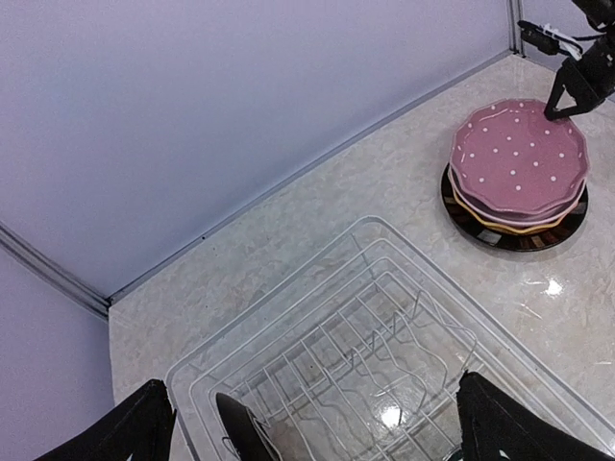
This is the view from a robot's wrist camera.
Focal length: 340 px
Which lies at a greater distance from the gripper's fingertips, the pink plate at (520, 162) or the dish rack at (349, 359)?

The pink plate

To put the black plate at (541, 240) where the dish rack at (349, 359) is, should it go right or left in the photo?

Left

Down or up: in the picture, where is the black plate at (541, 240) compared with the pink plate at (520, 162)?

Down

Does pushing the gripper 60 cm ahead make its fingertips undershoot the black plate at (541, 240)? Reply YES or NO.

NO

